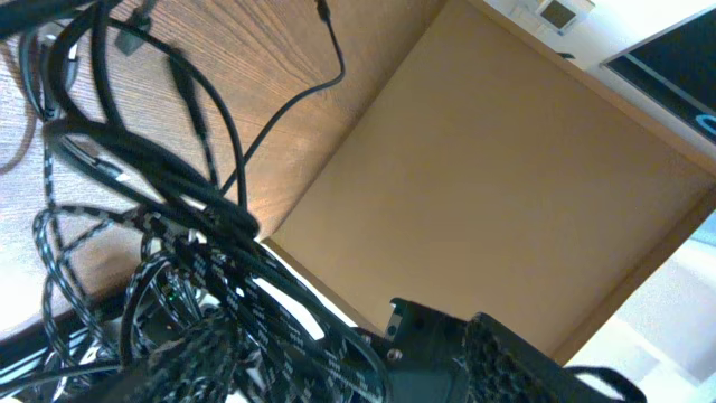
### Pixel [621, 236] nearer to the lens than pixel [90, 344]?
no

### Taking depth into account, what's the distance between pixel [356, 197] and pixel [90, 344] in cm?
69.3 cm

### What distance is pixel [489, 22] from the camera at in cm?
89.7 cm

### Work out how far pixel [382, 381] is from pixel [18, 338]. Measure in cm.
34.6 cm

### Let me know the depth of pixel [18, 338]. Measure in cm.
31.3 cm

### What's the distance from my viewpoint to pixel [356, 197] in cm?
99.3 cm

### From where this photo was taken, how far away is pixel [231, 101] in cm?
35.2 cm

